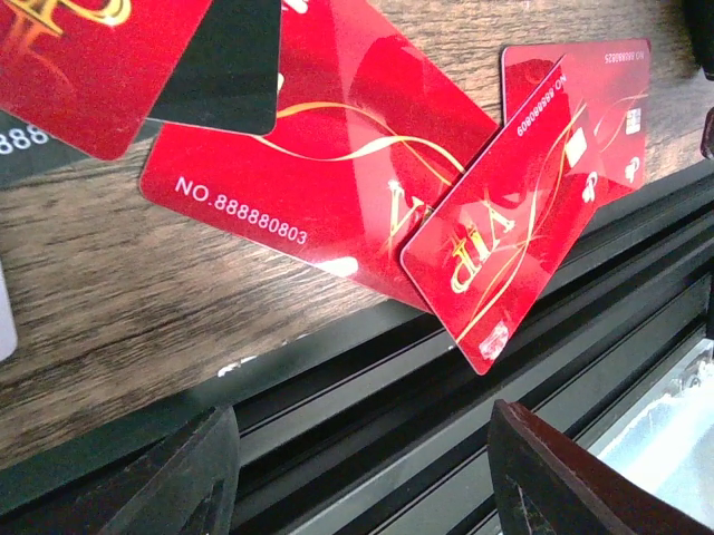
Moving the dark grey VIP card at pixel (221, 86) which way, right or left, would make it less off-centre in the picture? right
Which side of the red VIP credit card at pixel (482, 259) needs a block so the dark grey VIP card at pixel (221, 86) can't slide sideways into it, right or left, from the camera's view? left
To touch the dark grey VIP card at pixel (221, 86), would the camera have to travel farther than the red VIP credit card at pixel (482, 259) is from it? no
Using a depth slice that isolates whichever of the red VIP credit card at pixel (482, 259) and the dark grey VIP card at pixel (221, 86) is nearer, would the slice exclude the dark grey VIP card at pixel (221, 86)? no
